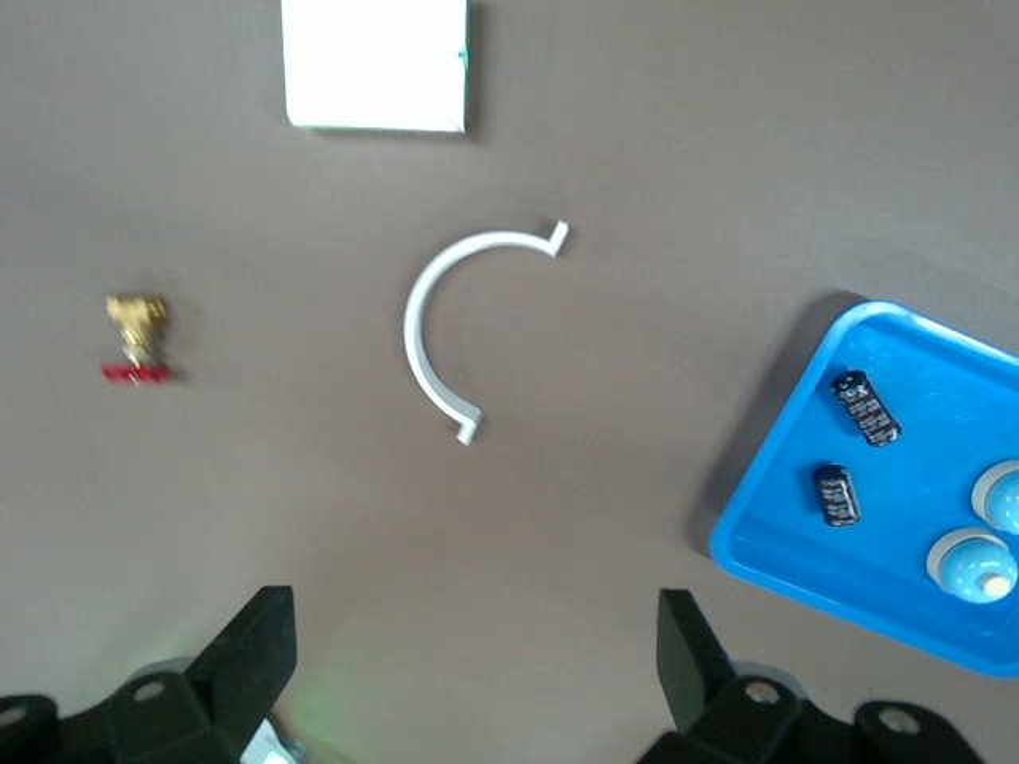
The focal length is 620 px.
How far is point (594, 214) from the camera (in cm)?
49.0
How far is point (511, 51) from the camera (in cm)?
45.9
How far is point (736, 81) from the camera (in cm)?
45.7
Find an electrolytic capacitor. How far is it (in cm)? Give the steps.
Pixel: (854, 390)
Endpoints: (843, 375), (888, 442)
Apparent span = sqrt((888 - 843)**2 + (442 - 375)**2) = 81 px
Actual span ~ 6.6 cm
Depth = focal length * actual span / apparent span = 620 * 6.6 / 81 = 50.5 cm
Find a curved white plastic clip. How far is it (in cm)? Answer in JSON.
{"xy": [457, 409], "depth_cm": 52.1}
